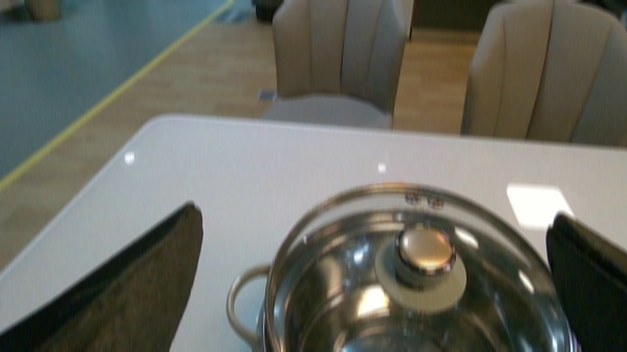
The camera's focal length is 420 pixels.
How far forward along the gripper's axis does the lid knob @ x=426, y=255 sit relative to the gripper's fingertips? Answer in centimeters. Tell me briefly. 14.0cm from the fingertips.
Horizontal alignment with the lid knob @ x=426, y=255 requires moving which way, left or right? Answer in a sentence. I'm going with right.
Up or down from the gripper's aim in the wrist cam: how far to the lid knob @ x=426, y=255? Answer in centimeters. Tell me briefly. Target offset 15.7cm down.
